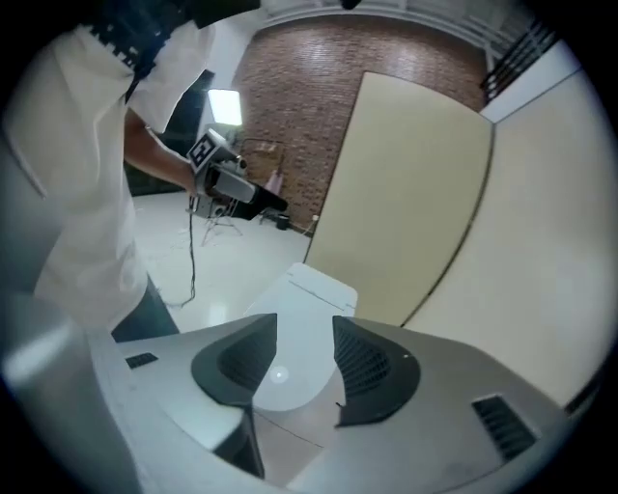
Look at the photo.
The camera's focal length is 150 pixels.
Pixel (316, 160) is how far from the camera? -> about 2.299 m
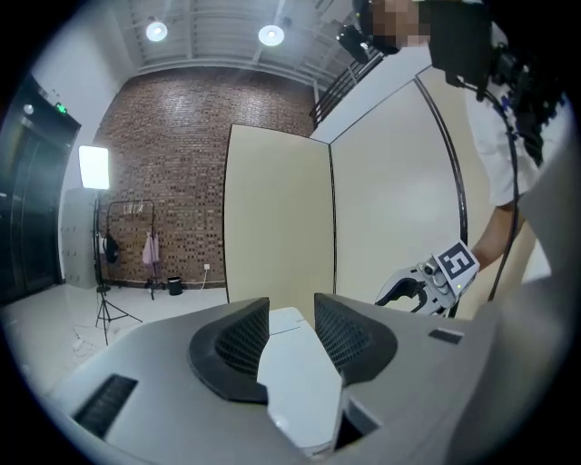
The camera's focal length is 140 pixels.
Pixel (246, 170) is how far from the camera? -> about 0.903 m
